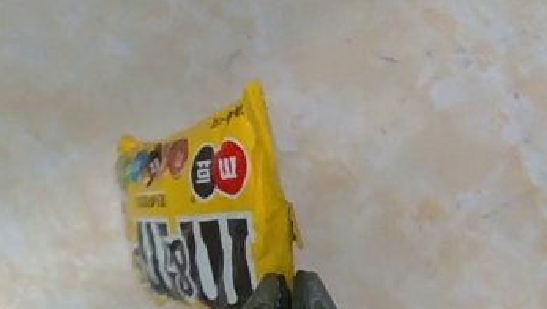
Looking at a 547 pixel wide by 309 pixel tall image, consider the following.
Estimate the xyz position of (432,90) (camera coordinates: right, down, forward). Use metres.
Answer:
(0.074, -0.029, 0.314)

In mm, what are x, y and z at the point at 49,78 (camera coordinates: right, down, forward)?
(-91, -31, 287)

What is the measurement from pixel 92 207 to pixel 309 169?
0.09 metres

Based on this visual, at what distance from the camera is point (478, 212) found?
0.31 meters

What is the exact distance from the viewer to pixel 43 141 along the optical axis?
0.28m

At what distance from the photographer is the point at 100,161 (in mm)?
285

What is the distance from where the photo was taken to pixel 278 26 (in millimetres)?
306

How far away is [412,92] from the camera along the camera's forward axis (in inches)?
12.27

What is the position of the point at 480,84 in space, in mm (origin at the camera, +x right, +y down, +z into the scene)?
(97, -33, 318)

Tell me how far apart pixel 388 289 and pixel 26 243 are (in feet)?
0.50

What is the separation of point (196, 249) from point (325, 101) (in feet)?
0.47

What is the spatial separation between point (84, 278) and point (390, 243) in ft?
0.43

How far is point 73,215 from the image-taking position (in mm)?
280

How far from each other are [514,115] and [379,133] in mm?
68

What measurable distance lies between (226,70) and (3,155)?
97 millimetres

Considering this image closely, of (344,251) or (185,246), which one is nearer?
(185,246)

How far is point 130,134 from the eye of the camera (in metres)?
0.29

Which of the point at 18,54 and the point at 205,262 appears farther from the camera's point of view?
the point at 18,54

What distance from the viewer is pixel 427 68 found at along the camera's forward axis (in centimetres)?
31.5

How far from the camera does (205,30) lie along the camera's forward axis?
0.984ft
